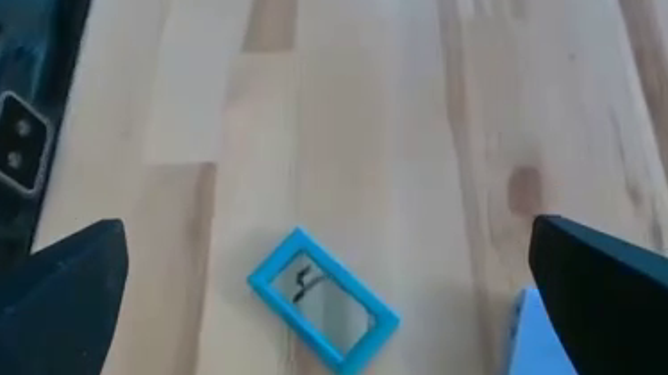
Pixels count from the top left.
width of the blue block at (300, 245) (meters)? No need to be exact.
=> 0.03
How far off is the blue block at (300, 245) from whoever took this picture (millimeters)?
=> 268
